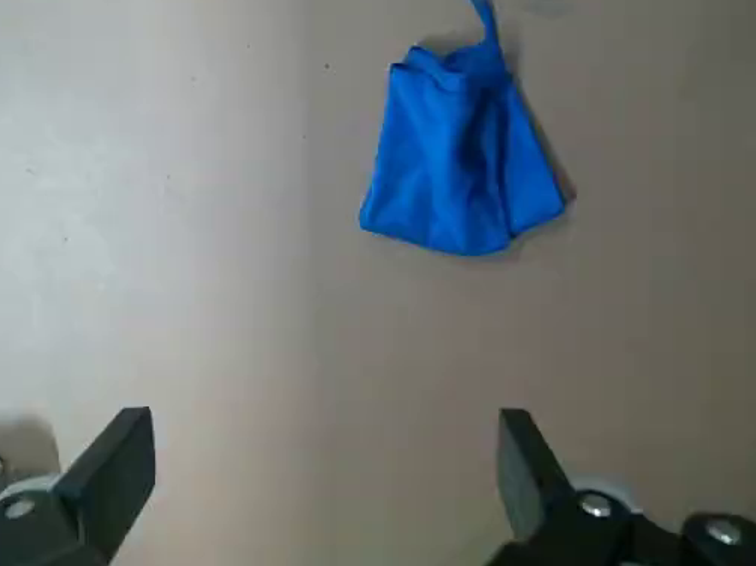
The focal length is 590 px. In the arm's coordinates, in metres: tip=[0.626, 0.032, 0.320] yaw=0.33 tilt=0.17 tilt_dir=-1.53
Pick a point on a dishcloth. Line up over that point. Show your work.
Dishcloth: at (458, 155)
Spot straight below the gripper: (371, 172)
Error right in the picture ≈ 0.065 m
Error up in the picture ≈ 0.016 m
Picture right, in the arm's axes = (cos(yaw), sin(yaw)) = (cos(0.33), sin(0.33)) = (0.946, 0.324)
Picture up, in the arm's axes = (-sin(yaw), cos(yaw)) = (-0.324, 0.946)
Move = error right × picture right + error up × picture up = 0.065 × (0.946, 0.324) + 0.016 × (-0.324, 0.946) = (0.056, 0.036) m
Target = tip + move = (0.626, 0.032) + (0.056, 0.036) = (0.682, 0.068) m
Length of the move = √(0.056² + 0.036²) = 0.067 m
Lined up already (within 0.02 m)? 0.067 ≥ 0.02, so no
